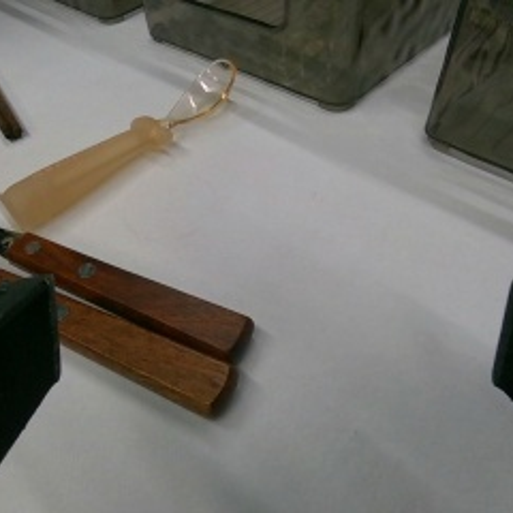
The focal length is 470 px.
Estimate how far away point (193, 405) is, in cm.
12.9
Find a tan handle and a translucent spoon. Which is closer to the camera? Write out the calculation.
Tan handle: pixel (182, 375), depth ≈ 13.2 cm
Translucent spoon: pixel (41, 197), depth ≈ 18.8 cm
Compare the depths: 13.2 < 18.8
Answer: tan handle
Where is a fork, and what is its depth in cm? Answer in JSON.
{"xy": [199, 323], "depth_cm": 14.3}
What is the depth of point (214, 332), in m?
0.141
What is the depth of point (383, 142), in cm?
20.5
